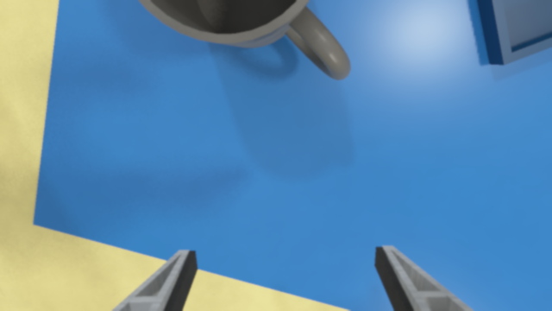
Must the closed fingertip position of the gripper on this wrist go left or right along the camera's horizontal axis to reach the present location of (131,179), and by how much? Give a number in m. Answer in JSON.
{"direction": "left", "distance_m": 0.114}

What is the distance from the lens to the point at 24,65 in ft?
0.743

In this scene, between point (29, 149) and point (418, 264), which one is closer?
point (29, 149)

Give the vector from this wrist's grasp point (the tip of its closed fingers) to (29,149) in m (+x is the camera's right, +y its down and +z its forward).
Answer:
(-0.186, -0.042, 0.124)

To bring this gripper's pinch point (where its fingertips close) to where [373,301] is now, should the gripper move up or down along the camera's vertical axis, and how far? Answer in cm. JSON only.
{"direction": "down", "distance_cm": 8.8}

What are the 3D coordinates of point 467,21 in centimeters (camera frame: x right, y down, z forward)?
(12.7, -8.9, 21.7)

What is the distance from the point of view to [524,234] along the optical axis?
0.264 m

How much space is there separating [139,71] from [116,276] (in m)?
0.173

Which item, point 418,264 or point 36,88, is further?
point 418,264

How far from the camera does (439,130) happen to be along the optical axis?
9.41 inches

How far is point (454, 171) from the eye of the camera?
24.8 centimetres

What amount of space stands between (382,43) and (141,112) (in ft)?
0.573

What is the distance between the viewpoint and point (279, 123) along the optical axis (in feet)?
0.779

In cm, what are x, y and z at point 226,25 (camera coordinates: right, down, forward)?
(-3.2, -8.5, 21.4)

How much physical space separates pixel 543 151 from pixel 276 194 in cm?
20.1

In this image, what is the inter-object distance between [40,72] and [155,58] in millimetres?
81

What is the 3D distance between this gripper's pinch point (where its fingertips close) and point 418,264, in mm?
198

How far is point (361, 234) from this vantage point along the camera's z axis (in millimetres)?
264

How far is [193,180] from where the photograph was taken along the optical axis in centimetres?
25.1

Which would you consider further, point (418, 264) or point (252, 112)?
point (418, 264)

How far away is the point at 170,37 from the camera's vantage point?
0.723 feet

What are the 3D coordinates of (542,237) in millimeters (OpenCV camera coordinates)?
(215, 66, 265)

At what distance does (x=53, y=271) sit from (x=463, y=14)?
36.8 centimetres

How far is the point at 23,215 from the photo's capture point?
261 millimetres

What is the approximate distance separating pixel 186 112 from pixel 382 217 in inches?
6.68
